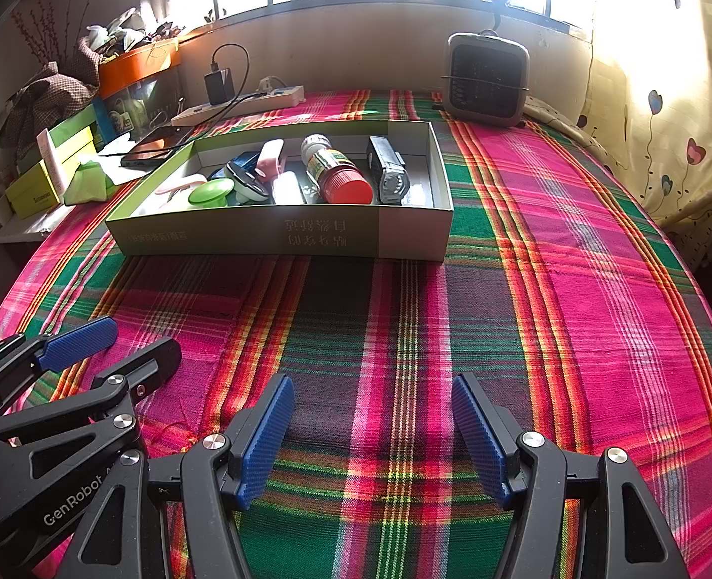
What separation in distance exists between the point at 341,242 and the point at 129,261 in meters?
0.172

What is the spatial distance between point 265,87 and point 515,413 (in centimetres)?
58.7

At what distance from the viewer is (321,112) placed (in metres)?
0.402

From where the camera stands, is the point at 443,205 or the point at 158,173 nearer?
the point at 443,205

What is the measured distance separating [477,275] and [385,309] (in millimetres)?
57

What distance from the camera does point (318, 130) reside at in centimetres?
25.5

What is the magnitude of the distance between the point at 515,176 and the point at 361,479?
273 mm

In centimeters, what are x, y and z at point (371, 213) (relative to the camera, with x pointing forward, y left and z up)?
(15.0, -0.7, 3.8)

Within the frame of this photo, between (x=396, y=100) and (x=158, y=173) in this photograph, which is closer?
(x=158, y=173)

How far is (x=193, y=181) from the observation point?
0.714 ft

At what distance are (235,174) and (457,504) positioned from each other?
0.226m

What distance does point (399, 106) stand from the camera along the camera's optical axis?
41.4 cm

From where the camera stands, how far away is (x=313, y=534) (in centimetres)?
8.3

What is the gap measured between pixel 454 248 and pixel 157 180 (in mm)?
254

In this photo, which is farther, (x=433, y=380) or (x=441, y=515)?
(x=433, y=380)

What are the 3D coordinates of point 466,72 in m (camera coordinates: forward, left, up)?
(0.313, -0.141, 0.289)

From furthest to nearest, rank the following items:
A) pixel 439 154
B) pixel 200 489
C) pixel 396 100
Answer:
1. pixel 396 100
2. pixel 439 154
3. pixel 200 489

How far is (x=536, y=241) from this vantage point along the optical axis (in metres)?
0.181

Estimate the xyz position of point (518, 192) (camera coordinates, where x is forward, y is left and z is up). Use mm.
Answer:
(226, -137, 84)

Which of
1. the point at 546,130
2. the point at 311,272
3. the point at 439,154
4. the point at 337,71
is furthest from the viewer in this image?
the point at 337,71

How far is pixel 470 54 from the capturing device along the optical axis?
0.294 m

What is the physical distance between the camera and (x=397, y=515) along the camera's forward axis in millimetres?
87

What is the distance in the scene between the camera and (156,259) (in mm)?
190
